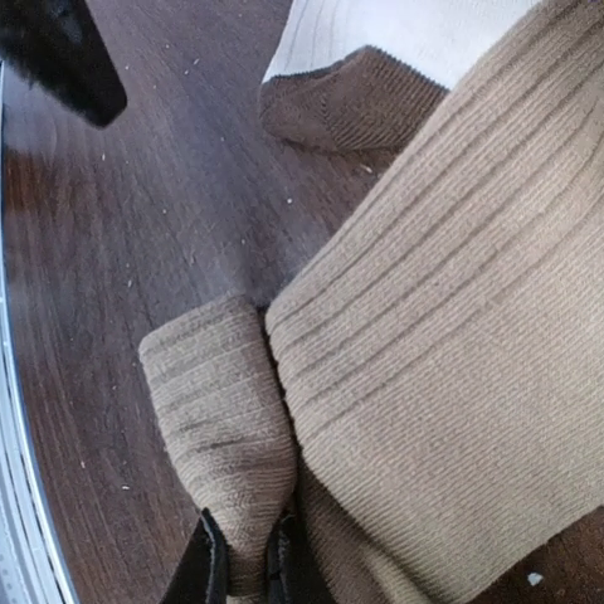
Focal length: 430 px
Operator: left/right + up/down from the gripper axis to the cream-beige sock at (412, 32)
Give it in m. Use a full sentence.
Robot: Centering the claw on the cream-beige sock at (412, 32) means moving it 0.037 m right and 0.111 m up.
Operator: how far in front of the tool tip is the cream-beige sock at (412, 32), along the approach
Give it in m. Use a full sentence.
Robot: Along where the gripper points, the separation between its tips and the cream-beige sock at (412, 32) is 0.034 m.
